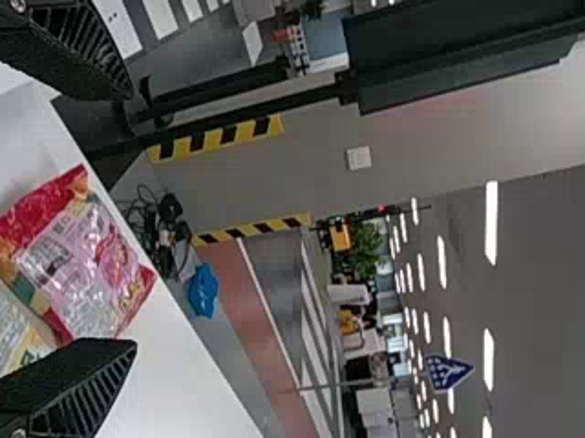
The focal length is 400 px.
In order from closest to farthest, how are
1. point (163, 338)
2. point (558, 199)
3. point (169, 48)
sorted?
point (163, 338), point (169, 48), point (558, 199)

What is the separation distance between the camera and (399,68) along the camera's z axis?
128.2 centimetres

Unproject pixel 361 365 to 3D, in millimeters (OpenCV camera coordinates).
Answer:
(1780, 3848, 10402)

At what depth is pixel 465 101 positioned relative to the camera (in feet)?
6.819

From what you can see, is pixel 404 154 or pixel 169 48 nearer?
pixel 404 154

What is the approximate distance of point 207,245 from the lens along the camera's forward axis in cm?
283.9

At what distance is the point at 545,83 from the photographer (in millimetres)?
2010

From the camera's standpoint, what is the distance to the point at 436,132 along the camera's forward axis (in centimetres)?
216.1

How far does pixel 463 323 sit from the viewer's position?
23.831 feet

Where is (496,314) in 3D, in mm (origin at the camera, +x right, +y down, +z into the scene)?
(2789, 1318, 5479)

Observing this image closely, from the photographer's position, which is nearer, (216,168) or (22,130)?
(22,130)

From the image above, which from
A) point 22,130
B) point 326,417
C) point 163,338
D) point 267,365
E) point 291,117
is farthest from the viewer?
point 326,417

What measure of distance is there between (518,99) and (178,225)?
6.542ft

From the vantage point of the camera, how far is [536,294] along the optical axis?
4.095 meters

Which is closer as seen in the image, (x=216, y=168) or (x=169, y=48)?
(x=216, y=168)

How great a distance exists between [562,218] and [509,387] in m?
3.412

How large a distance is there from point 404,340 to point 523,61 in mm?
11655

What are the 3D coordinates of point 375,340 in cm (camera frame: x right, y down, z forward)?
(206.5, 303.6, 994.7)

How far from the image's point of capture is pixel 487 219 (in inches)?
199.42

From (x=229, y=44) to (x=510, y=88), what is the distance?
3887mm

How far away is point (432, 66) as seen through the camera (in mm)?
1269

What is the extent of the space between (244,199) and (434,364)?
131.29 inches

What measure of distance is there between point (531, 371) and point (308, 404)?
2.717m
